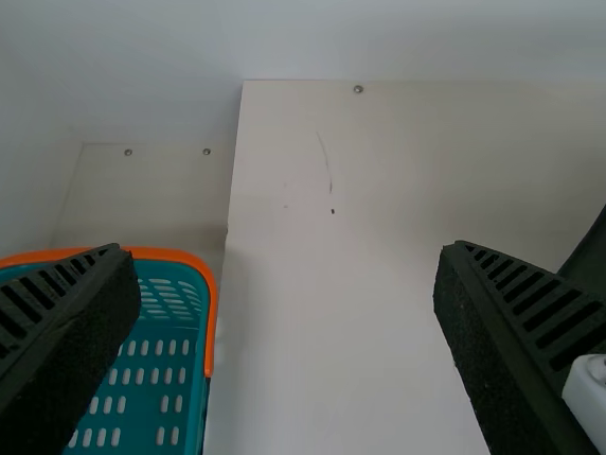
[request] Roughly how far is the spot at pixel (445,229) from the spot at pixel (379,89) in the actual scene? A rough figure will do. Say it as you would aloud.
[reply] Twenty-three centimetres
[request] What depth would a depth sensor at the camera report for the spot at pixel (176,49)? A rough figure will do. Say it as you would aloud.
[reply] Fifty-six centimetres
[request] From where the camera is, is the spot at pixel (97,237) the more distant one compared to the spot at pixel (356,28)? (Y/N)
[reply] Y
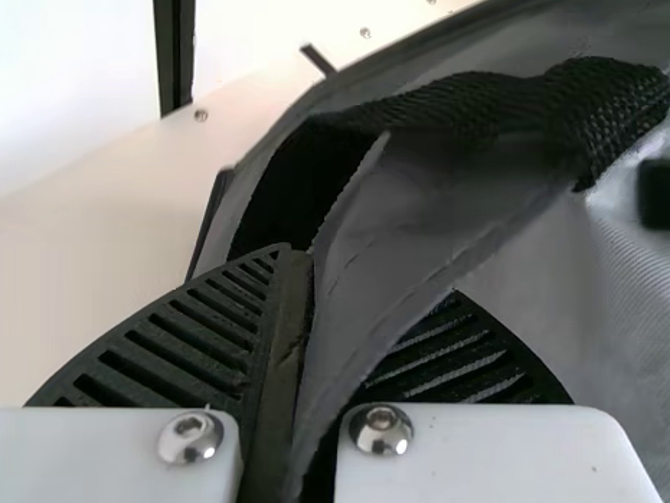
[request] Roughly how far is the spot at pixel (128,225) from the spot at pixel (244,0) in the actual scene? A rough figure will do. Say it as you would aloud.
[reply] Twenty-four centimetres
[request] What depth would a depth sensor at the camera report for the spot at pixel (5,255)? A rough figure will do. Say it as you would aloud.
[reply] Forty-nine centimetres
